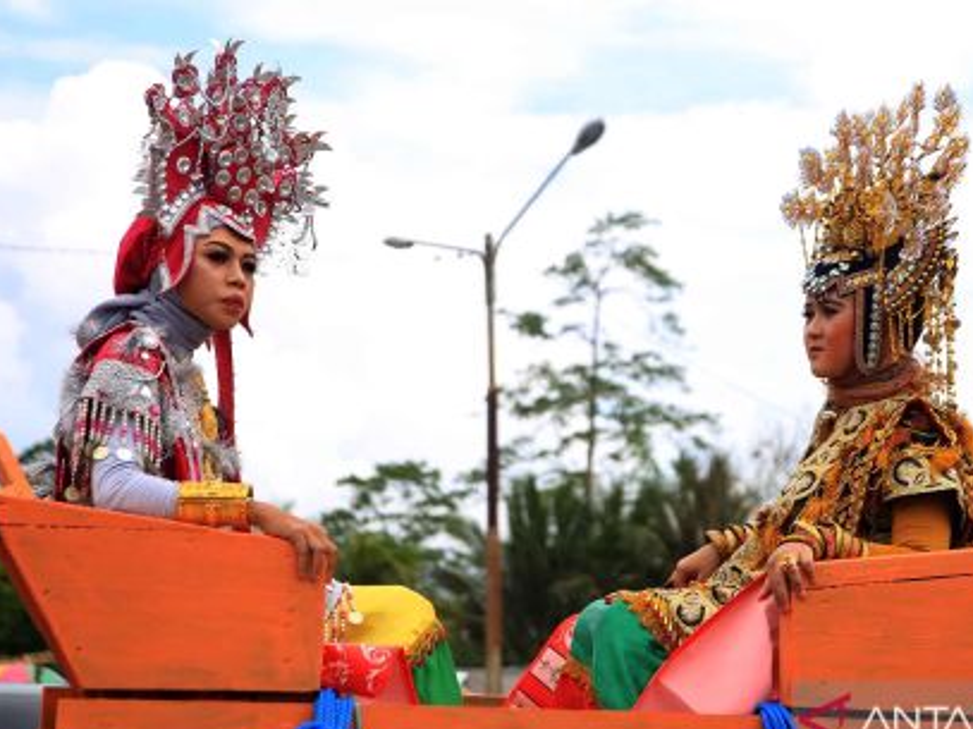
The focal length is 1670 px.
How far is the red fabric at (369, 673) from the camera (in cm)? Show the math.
Edge pixels: (320, 668), (413, 677)
Real span ≈ 20.2 cm
Span in pixels = √((413 − 320)² + (677 − 668)²) = 93 px
Depth = focal length × real span ÷ span in pixels = 1670 × 20.2 ÷ 93 = 362.7 cm
